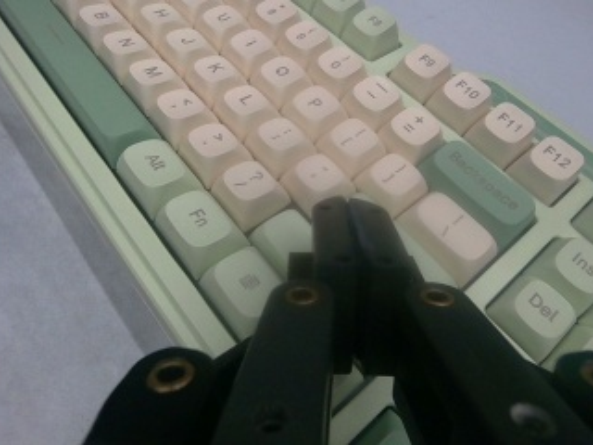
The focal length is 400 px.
**Estimate the distance that separates the spot at (302, 338) and the spot at (499, 206). Use cm.**
8.4

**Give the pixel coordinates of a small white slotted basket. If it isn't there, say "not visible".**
not visible

**Compute the norm of the vector from the spot at (78, 260) to the spot at (479, 317). Use cm.**
11.8

